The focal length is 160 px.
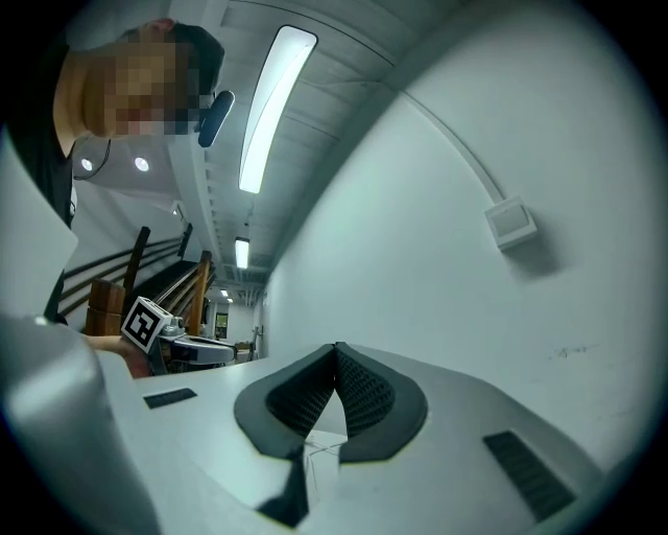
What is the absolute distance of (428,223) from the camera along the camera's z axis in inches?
16.11

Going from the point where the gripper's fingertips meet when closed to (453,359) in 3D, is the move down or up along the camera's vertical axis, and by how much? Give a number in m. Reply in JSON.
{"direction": "down", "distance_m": 0.167}

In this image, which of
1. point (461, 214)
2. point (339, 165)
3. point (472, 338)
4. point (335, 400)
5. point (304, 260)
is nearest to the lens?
point (472, 338)

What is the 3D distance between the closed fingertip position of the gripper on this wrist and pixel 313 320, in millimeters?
940

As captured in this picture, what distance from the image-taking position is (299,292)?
1321 millimetres

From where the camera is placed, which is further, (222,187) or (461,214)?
(222,187)

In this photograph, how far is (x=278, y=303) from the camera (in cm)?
203.6

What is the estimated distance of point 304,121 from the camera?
0.968m

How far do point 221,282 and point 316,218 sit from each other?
3.642 meters

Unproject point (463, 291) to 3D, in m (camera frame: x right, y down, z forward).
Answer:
(0.297, 0.056, 0.305)

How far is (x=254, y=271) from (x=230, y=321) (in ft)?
5.029

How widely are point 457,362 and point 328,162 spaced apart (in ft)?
4.994

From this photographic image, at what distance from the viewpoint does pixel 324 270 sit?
0.966 metres

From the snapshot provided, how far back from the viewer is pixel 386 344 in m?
0.475

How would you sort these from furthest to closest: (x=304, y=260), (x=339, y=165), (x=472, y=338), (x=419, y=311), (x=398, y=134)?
1. (x=304, y=260)
2. (x=339, y=165)
3. (x=398, y=134)
4. (x=419, y=311)
5. (x=472, y=338)

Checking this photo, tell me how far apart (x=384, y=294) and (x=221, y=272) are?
3892 mm

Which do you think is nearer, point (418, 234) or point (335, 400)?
point (418, 234)

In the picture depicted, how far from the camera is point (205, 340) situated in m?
0.244

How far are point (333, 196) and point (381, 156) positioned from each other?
17.73 inches

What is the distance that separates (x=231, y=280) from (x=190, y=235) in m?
1.559

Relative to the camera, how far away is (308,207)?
147.3cm

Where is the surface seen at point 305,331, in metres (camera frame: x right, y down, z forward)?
(-0.225, 0.471, 1.087)

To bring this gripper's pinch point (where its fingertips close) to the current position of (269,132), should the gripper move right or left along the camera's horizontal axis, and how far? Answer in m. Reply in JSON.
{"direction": "left", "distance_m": 0.398}

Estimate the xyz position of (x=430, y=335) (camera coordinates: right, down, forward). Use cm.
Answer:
(24.7, 18.0, 35.7)

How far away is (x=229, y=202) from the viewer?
166.0 centimetres

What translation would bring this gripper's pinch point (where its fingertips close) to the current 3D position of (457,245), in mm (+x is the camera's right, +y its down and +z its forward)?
(307, -108, 224)

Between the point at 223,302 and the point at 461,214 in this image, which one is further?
the point at 223,302
